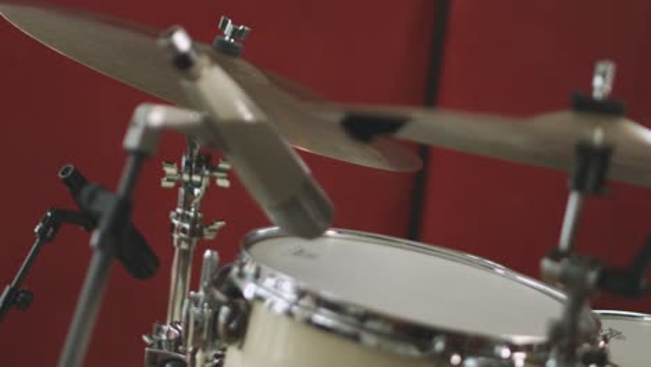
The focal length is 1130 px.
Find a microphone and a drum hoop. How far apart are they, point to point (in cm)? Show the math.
Microphone: pixel (249, 143), depth: about 89.3 cm
Drum hoop: pixel (383, 323), depth: about 91.3 cm
Difference across the image: about 18.0 cm
Depth difference = 91.3 - 89.3 = 2.0 cm
Straight-line distance = sqrt(difference across the image^2 + depth difference^2) = sqrt(18.0^2 + 2.0^2) = 18.1 cm
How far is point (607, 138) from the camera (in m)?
0.852
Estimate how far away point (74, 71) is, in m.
1.445
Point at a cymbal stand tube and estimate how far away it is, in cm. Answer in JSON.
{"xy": [189, 218], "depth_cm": 116.2}
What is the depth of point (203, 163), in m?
1.157
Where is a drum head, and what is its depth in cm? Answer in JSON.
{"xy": [412, 282], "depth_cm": 107.7}
